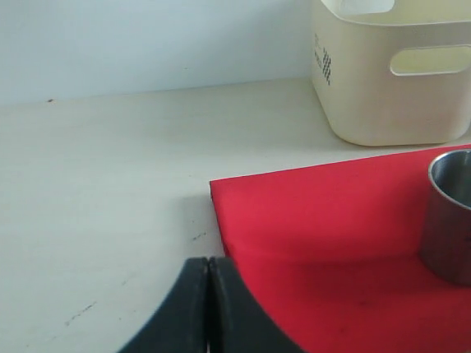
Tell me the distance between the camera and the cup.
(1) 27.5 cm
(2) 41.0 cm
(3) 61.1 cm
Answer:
(1)
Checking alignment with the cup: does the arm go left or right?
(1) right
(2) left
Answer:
(1)
